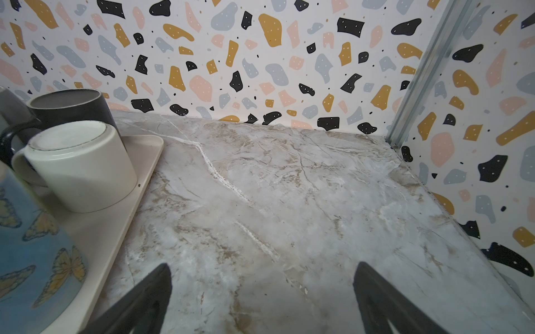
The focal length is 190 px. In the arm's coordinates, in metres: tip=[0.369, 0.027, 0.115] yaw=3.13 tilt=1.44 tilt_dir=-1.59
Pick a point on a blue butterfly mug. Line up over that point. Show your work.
Blue butterfly mug: at (43, 265)
Spot straight below the gripper: below the image
Offset right in the image ≈ -0.166 m
Offset up in the image ≈ 0.026 m
Image right, in the arm's axes = (cos(yaw), sin(yaw)) = (cos(3.13), sin(3.13)) = (-1.000, 0.012)
Image up, in the arm's axes = (-sin(yaw), cos(yaw)) = (-0.012, -1.000)
Move = offset right × image right + offset up × image up = -0.166 × (-1.000, 0.012) + 0.026 × (-0.012, -1.000) = (0.166, -0.028) m
Goal = tip + move = (0.369, 0.027) + (0.166, -0.028) = (0.535, -0.001) m
Distance to move = √(0.166² + (-0.028)²) = 0.168 m
Lined up before moving (within 0.02 m)? 0.168 ≥ 0.02, so no
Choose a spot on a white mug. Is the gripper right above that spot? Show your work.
White mug: at (77, 156)
Spot straight below the gripper: below the image
Offset right in the image ≈ -0.199 m
Offset up in the image ≈ 0.117 m
Image right, in the arm's axes = (cos(yaw), sin(yaw)) = (cos(3.13), sin(3.13)) = (-1.000, 0.012)
Image up, in the arm's axes = (-sin(yaw), cos(yaw)) = (-0.012, -1.000)
Move = offset right × image right + offset up × image up = -0.199 × (-1.000, 0.012) + 0.117 × (-0.012, -1.000) = (0.198, -0.119) m
Goal = tip + move = (0.369, 0.027) + (0.198, -0.119) = (0.567, -0.092) m
Distance to move = √(0.198² + (-0.119)²) = 0.231 m
Lined up (within 0.02 m)? 0.231 ≥ 0.02, so no
